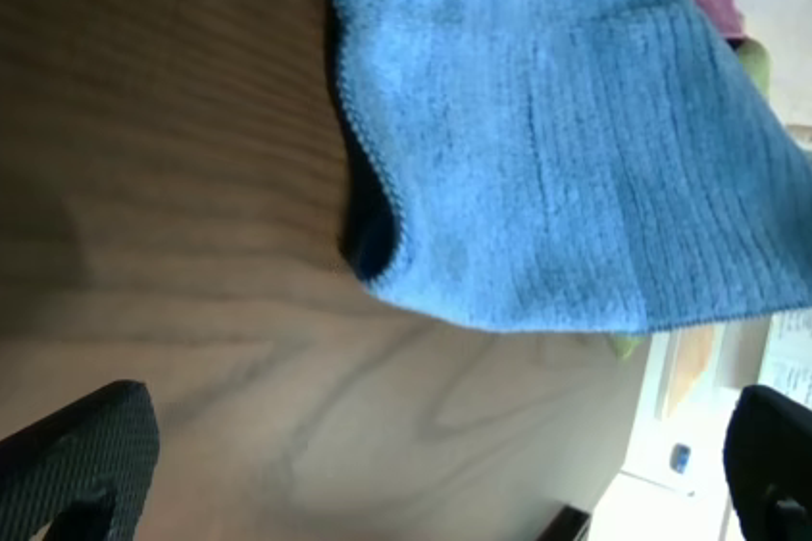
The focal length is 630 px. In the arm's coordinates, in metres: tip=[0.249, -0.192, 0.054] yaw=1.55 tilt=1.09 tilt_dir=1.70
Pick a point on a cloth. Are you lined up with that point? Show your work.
Cloth: pixel (605, 201)
Where the gripper would land if lowered straight down: (129, 308)
Gap right in the picture: about 0.200 m
Gap up in the picture: about -0.029 m (measured parallel to the ground, though from here the point appears above the landing spot)
Picture right, in the arm's axes = (cos(yaw), sin(yaw)) = (cos(1.55), sin(1.55)) = (0.021, 1.000)
Picture up, in the arm's axes = (-sin(yaw), cos(yaw)) = (-1.000, 0.021)
Move = gap right * picture right + gap up * picture up = 0.200 * (0.021, 1.000) + (-0.029) * (-1.000, 0.021) = (0.033, 0.199) m
Target = tip + move = (0.249, -0.192) + (0.033, 0.199) = (0.282, 0.007) m
Distance to move = sqrt(0.033^2 + 0.199^2) = 0.202 m
Lined up (within 0.02 m)? 0.202 >= 0.02, so no
